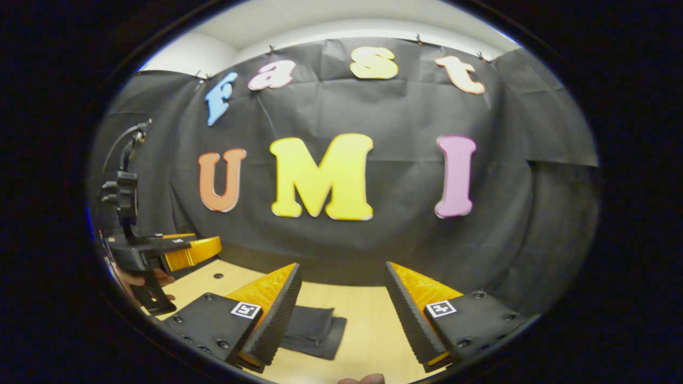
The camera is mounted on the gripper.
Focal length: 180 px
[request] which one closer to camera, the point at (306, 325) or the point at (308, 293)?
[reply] point at (306, 325)
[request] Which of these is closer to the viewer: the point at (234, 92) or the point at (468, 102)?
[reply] point at (468, 102)
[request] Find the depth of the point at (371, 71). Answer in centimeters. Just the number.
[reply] 53.5
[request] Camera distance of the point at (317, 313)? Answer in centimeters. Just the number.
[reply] 44.5
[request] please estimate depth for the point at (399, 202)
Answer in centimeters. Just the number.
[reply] 52.2
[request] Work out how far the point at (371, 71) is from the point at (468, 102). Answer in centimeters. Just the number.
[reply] 42.8
